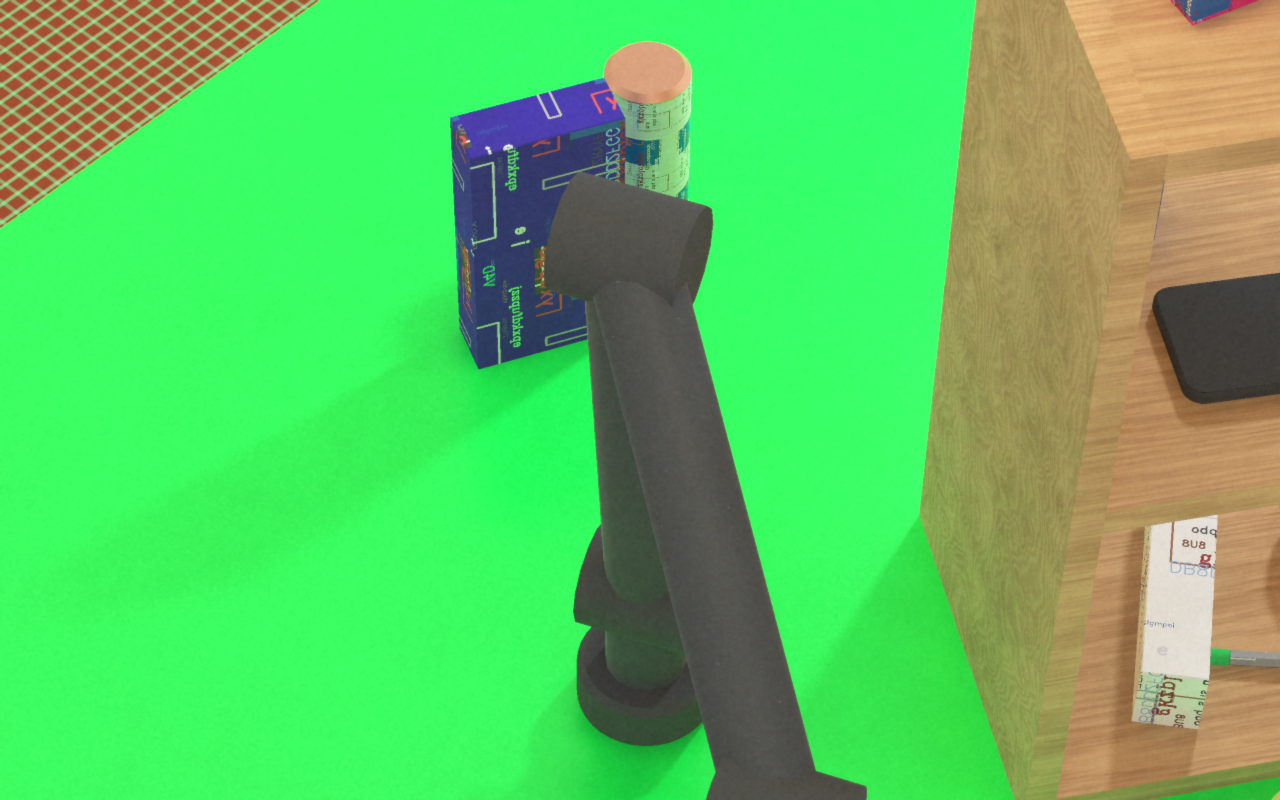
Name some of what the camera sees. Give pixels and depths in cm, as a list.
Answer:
- box (1175, 622): 197.2 cm

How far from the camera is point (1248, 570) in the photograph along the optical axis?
205.5cm

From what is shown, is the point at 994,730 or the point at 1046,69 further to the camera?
the point at 994,730

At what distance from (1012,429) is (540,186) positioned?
36.2 cm

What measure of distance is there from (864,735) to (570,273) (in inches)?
17.39

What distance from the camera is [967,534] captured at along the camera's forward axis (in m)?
1.985

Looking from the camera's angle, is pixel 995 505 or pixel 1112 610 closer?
pixel 995 505

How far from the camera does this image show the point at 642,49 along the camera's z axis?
85.04 inches

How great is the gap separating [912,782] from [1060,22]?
0.516m

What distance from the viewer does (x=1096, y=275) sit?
5.397 feet

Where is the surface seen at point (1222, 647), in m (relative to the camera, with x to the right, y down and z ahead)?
(0.329, 0.140, 2.020)

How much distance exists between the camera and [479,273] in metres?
2.105

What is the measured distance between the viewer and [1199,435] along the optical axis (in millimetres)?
1791

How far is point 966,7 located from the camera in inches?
93.68

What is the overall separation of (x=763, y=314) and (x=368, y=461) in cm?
26.5

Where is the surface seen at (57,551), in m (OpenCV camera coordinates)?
(-0.339, 0.088, 2.079)

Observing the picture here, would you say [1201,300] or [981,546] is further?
[981,546]

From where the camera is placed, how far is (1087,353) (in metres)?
1.681
